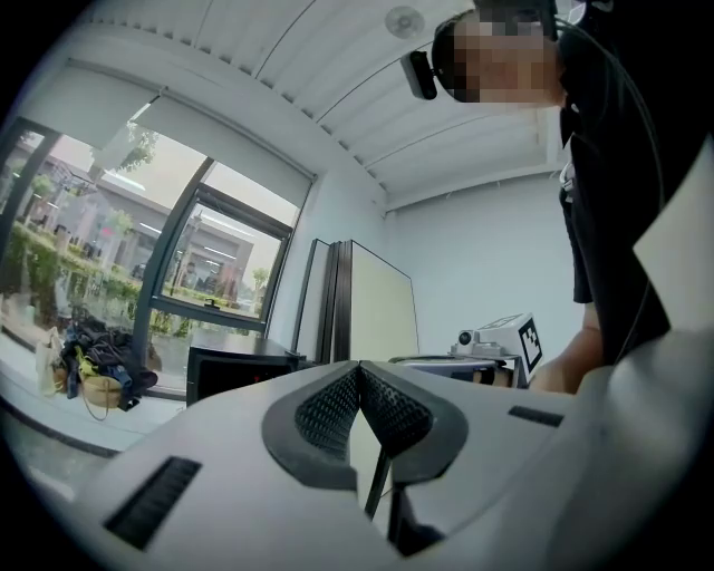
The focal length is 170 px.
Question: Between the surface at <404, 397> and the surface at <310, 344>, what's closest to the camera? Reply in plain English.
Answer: It looks like the surface at <404, 397> is nearer.

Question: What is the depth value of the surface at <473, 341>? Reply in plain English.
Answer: I'd say 18.3 centimetres.

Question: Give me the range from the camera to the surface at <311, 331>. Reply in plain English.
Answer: 113.4 centimetres.

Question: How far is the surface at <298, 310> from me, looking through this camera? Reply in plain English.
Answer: It's about 115.5 centimetres away.

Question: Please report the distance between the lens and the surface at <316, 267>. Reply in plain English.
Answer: 125.7 centimetres, roughly.

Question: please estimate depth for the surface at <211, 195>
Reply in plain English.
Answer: Roughly 96.2 centimetres from the viewpoint.

